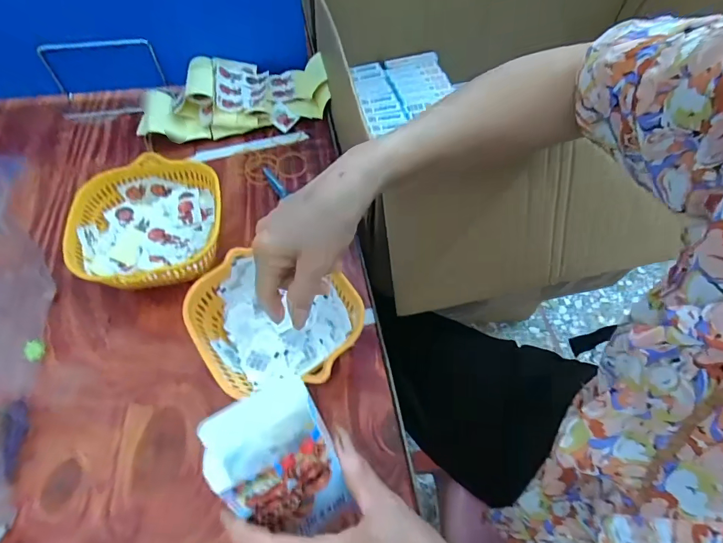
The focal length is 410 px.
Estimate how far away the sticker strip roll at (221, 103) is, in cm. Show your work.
Endpoints: (143, 104), (328, 86)
Actual span ≈ 26.3 cm
Apparent span = √((328 − 143)² + (104 − 86)²) = 186 px
Distance from the camera = focal length × actual span ÷ apparent span = 410 × 26.3 ÷ 186 = 58.0 cm
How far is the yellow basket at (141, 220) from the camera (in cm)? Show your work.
Endpoints: (66, 220), (221, 220)
Actual span ≈ 16.7 cm
Apparent span = 221 − 66 = 155 px
Distance from the camera = focal length × actual span ÷ apparent span = 410 × 16.7 ÷ 155 = 44.2 cm
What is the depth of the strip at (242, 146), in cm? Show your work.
Endpoints: (190, 159), (308, 135)
Actual span ≈ 16.4 cm
Apparent span = √((308 − 190)² + (159 − 135)²) = 120 px
Distance from the camera = focal length × actual span ÷ apparent span = 410 × 16.4 ÷ 120 = 56.0 cm
